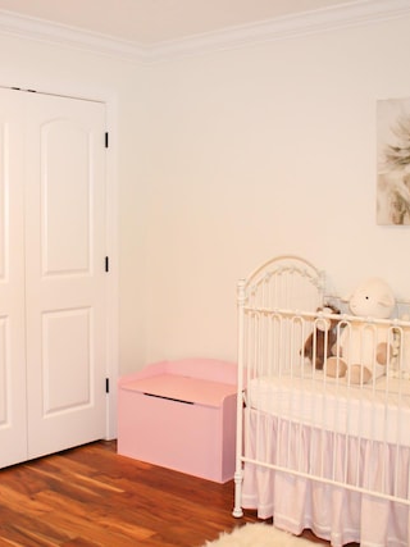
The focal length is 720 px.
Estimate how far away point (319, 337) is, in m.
3.561
